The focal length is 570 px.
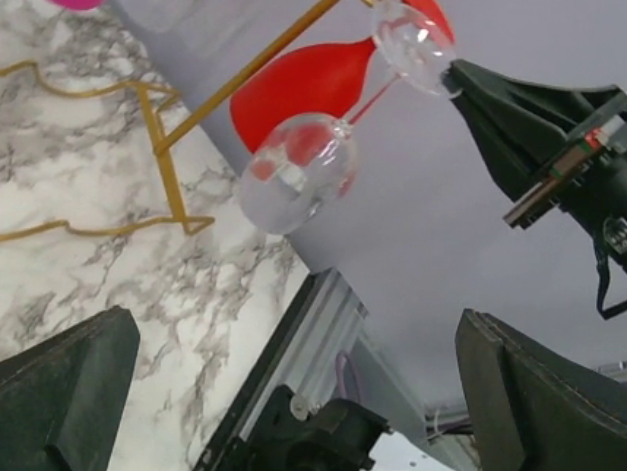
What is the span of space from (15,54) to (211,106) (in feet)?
0.641

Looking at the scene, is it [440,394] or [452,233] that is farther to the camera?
[440,394]

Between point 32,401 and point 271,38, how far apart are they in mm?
612

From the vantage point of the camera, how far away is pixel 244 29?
66.3cm

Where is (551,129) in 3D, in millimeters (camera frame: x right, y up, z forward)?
(131, 58, 314)

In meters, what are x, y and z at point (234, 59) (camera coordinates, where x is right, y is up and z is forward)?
(-0.093, 0.209, 0.687)

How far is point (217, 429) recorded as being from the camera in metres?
0.578

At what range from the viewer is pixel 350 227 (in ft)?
2.492

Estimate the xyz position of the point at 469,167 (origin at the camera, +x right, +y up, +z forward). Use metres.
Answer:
(0.178, 0.077, 0.651)

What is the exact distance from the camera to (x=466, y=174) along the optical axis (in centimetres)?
65.8

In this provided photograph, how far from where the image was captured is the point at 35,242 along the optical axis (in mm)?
499

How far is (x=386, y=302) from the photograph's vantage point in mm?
807

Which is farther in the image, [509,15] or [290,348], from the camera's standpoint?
[290,348]

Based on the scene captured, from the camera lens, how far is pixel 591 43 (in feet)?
1.763

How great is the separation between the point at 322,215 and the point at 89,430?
652 mm

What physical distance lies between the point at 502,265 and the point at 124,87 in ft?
1.575

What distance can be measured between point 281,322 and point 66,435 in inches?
23.77

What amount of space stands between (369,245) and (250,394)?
256mm

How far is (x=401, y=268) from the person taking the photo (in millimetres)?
767

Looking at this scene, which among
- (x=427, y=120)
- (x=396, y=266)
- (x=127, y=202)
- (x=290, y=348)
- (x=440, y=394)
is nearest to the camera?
(x=127, y=202)

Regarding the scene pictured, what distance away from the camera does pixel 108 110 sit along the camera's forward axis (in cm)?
61.0

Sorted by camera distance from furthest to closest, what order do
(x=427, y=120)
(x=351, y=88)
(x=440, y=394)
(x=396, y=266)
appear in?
(x=440, y=394), (x=396, y=266), (x=427, y=120), (x=351, y=88)

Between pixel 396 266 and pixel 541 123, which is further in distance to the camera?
pixel 396 266
